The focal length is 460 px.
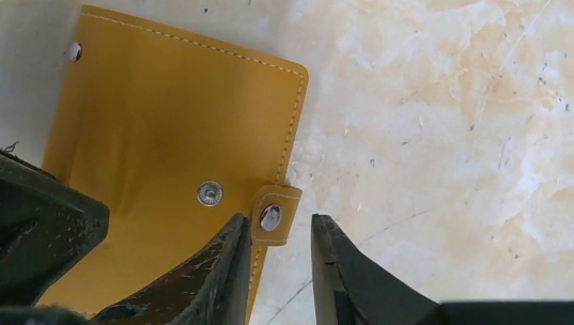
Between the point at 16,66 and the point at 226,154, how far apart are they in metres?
0.08

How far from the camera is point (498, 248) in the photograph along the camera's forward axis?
0.719 feet

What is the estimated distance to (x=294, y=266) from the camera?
0.633ft

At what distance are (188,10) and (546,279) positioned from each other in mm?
211

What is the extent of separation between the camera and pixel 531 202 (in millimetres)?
221

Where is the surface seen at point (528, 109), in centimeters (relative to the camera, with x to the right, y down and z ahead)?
(11.3, -2.5, 21.4)

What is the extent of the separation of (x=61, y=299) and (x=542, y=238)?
0.21 meters

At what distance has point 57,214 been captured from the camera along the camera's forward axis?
118mm

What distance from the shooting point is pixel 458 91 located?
0.20 meters

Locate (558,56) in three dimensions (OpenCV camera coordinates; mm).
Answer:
(129, -50, 215)

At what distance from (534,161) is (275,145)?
0.440ft

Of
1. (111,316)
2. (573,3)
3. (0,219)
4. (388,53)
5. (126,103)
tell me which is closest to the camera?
(111,316)

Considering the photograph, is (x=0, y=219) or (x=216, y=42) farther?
(x=216, y=42)

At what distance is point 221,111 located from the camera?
159 mm

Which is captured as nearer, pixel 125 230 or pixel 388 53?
pixel 125 230

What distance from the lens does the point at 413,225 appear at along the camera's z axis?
0.674ft

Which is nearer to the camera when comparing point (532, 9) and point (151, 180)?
point (151, 180)

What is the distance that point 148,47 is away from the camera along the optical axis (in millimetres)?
150

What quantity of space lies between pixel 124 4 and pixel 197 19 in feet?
0.08

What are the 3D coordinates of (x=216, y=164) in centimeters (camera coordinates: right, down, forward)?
(-2.4, 0.1, 16.1)

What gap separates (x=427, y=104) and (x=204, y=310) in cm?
15.2

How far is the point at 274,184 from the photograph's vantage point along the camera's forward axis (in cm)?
16.7

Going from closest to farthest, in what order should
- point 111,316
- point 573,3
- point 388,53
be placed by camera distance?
point 111,316, point 388,53, point 573,3
